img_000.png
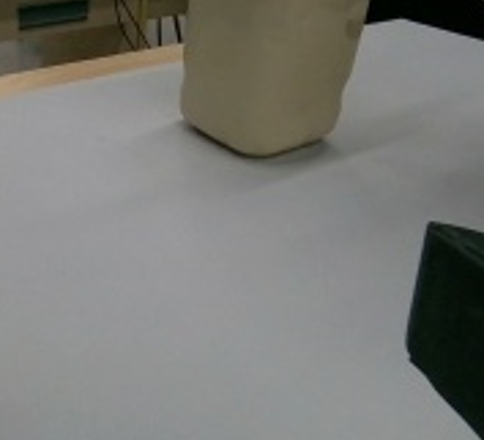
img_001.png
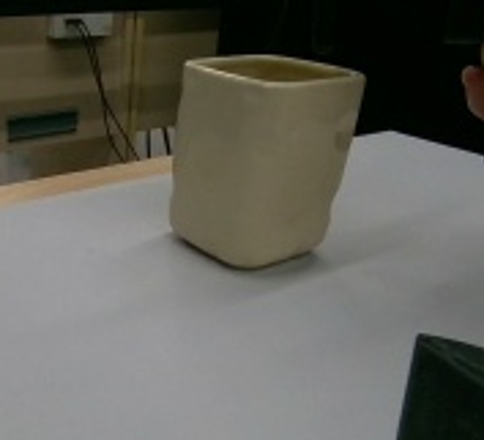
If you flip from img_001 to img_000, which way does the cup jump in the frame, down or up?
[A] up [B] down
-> A
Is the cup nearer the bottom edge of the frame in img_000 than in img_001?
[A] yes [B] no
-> B
